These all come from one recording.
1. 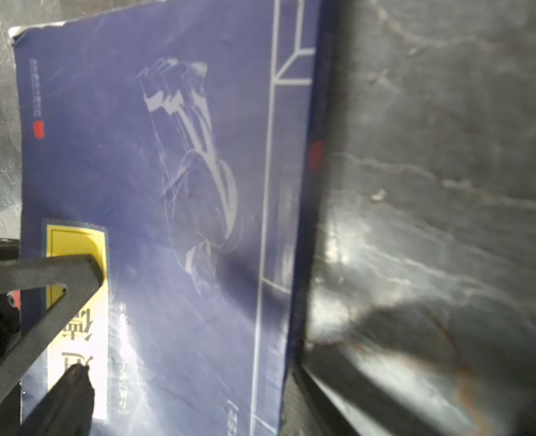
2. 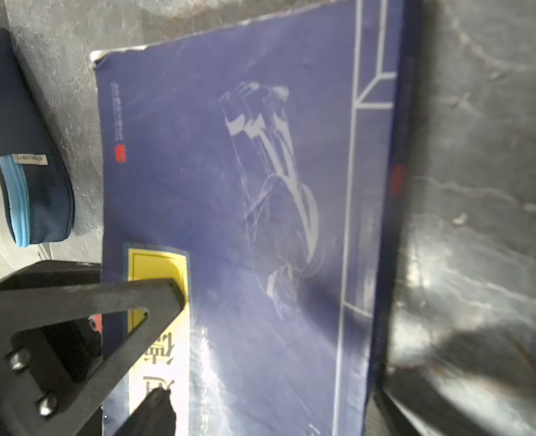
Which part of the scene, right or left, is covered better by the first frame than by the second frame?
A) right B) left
A) right
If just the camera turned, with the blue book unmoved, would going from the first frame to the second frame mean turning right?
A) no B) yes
A) no
